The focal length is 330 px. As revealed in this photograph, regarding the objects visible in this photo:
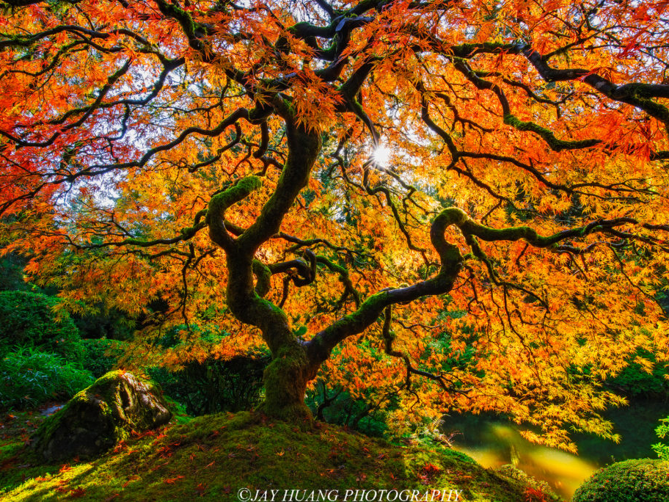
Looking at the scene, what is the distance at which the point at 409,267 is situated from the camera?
5.36 meters

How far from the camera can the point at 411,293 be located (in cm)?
295

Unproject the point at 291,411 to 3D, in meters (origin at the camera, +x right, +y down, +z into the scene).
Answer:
(-0.33, 1.25, 2.58)

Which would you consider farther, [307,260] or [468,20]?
[307,260]

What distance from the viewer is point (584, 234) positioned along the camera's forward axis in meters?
2.37

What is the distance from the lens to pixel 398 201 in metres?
4.94

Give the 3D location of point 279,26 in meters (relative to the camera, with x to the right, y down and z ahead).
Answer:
(-0.39, -1.59, 2.36)

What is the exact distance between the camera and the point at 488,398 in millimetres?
4144

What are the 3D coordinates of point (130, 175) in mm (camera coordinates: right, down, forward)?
(-2826, -1044, 4667)

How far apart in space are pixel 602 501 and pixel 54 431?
5442 millimetres

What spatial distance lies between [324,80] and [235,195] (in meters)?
1.15

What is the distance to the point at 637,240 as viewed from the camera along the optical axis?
2.60m

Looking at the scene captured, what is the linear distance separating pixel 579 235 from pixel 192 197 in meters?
4.54

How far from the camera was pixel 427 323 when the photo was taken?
5117 millimetres

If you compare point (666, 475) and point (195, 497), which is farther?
point (666, 475)

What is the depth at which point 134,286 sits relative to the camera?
14.7 ft

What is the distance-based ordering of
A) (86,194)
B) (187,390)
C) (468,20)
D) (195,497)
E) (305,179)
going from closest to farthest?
1. (195,497)
2. (468,20)
3. (305,179)
4. (86,194)
5. (187,390)

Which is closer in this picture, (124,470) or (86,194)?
(124,470)

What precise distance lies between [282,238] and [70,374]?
5.16 metres

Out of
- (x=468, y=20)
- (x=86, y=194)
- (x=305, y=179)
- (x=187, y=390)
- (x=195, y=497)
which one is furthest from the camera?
(x=187, y=390)

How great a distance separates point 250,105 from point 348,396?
5.16m

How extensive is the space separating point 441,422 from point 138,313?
6533mm

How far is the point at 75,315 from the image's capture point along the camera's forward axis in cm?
890
